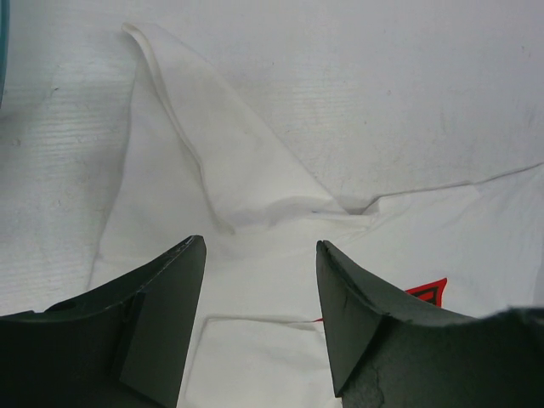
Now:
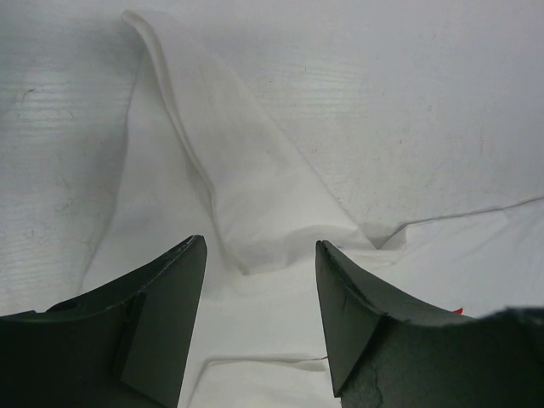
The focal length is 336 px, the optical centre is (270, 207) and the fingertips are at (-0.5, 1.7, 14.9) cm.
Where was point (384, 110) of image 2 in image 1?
[347, 96]
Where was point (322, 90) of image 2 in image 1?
[289, 80]
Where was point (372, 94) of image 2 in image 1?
[335, 82]
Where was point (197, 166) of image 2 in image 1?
[188, 144]
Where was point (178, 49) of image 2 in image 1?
[167, 52]
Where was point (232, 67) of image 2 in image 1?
[214, 66]
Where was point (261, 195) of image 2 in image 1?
[243, 169]
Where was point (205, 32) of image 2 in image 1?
[189, 38]
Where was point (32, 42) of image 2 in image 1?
[56, 52]
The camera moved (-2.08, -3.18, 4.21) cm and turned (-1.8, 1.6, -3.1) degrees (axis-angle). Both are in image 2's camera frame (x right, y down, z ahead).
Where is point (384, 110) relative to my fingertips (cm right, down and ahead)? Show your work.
Match in image 1: (347, 96)
Lens distortion: small
Corrected for the turn = (347, 96) rotated by (1.8, -1.6, 3.1) degrees = (344, 89)
Disparity in x = 344 - 384 = -40 px
Pixels from centre = 344 - 270 = 74 px
Depth = (focal length * move right - pixels from centre * move ahead) / disparity = (336 * (-2.08) - 74 * 4.21) / (-40) = (-698.88 - 311.54) / (-40) = -1010.42 / (-40) = 25.3 cm
Right of the camera ~ 8.7 cm
Down from the camera ~ -7.3 cm
Offset = (right, down, depth) - fingertips = (8.7, -7.3, 25.3) - (-0.5, 1.7, 14.9) = (9.2, -9.0, 10.4) cm
Would the fingertips close on that exact spot? no
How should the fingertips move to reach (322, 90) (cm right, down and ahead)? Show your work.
Match in image 1: (289, 80)
Lens distortion: small
Corrected for the turn = (289, 80) rotated by (1.8, -1.6, 3.1) degrees = (287, 69)
Disparity in x = 287 - 322 = -35 px
Pixels from centre = 287 - 270 = 17 px
Depth = (focal length * move right - pixels from centre * move ahead) / disparity = (336 * (-2.08) - 17 * 4.21) / (-35) = (-698.88 - 71.57) / (-35) = -770.45 / (-35) = 22.0 cm
Right of the camera = (x - centre x) * depth / focal length = (322 - 270) * 22.0 / 336 = 3.4 cm
Down from the camera = (y - centre y) * depth / focal length = (90 - 207) * 22.0 / 336 = -7.7 cm
Offset = (right, down, depth) - fingertips = (3.4, -7.7, 22.0) - (-0.5, 1.7, 14.9) = (3.9, -9.4, 7.1) cm
Would the fingertips close on that exact spot? no
